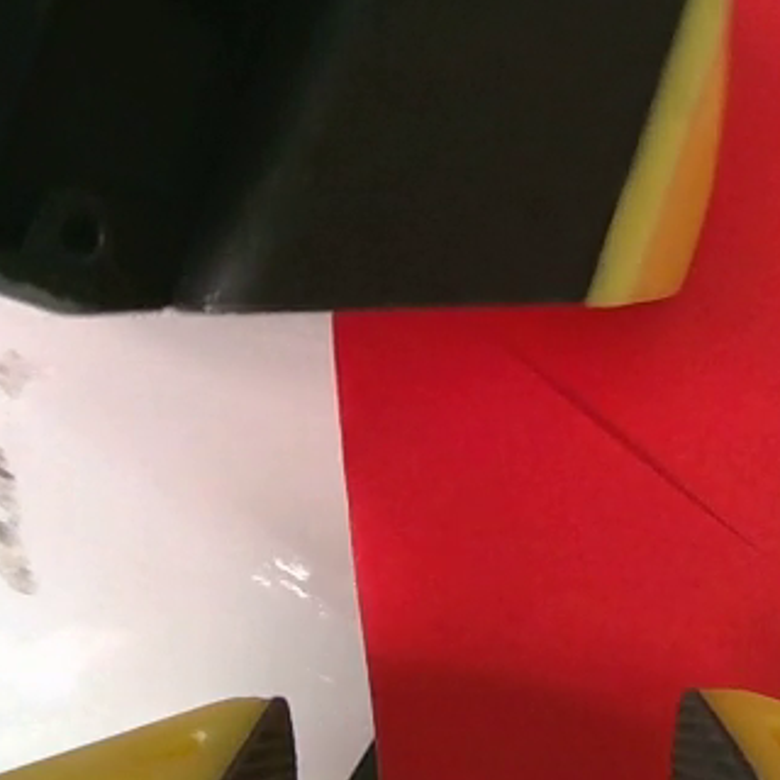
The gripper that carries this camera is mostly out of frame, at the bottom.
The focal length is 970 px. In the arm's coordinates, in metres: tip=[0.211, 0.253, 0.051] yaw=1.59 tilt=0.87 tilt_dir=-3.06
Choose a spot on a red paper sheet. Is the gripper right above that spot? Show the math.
Red paper sheet: pixel (705, 488)
Spot straight below the gripper: (508, 760)
Error right in the picture ≈ 0.031 m
Error up in the picture ≈ 0.036 m
Picture right, in the arm's axes = (cos(yaw), sin(yaw)) = (cos(1.59), sin(1.59)) = (-0.019, 1.000)
Picture up, in the arm's axes = (-sin(yaw), cos(yaw)) = (-1.000, -0.019)
Move = error right × picture right + error up × picture up = 0.031 × (-0.019, 1.000) + 0.036 × (-1.000, -0.019) = (-0.037, 0.030) m
New position = tip + move = (0.211, 0.253) + (-0.037, 0.030) = (0.174, 0.283) m
Distance to move = √((-0.037)² + 0.030²) = 0.048 m
Lined up (within 0.02 m)? 0.048 ≥ 0.02, so no
